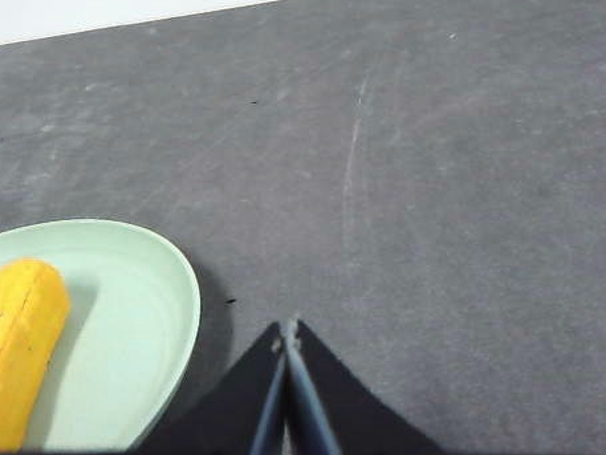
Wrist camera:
Assess if the surface at (466, 365) is at a larger distance from the camera than the surface at (102, 307). Answer yes or no.
No.
Give the 3D distance separating the surface at (60, 17) and the surface at (566, 171). Measure in cm. Round it. Leave out the unit.
63
Of the surface at (305, 11) and the surface at (566, 171), which one is farther from the camera?
surface at (305, 11)
